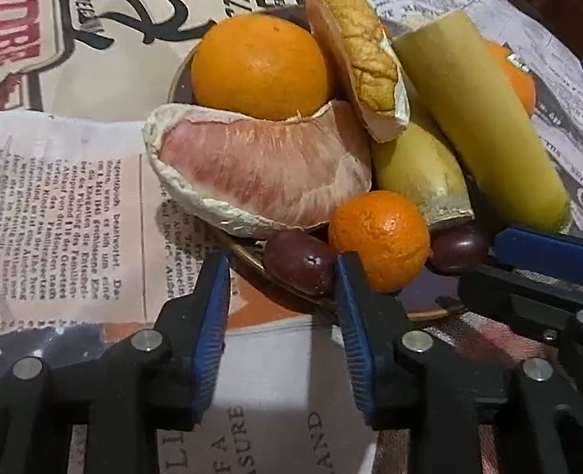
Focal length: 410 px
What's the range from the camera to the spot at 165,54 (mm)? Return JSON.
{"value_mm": 200}
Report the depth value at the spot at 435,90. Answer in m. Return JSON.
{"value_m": 0.144}
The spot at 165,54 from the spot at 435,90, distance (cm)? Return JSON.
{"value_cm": 14.6}
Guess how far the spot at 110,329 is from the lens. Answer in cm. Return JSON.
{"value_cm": 12.8}
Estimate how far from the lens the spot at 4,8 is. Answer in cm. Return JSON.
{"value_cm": 18.0}
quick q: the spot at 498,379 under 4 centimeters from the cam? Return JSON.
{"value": false}
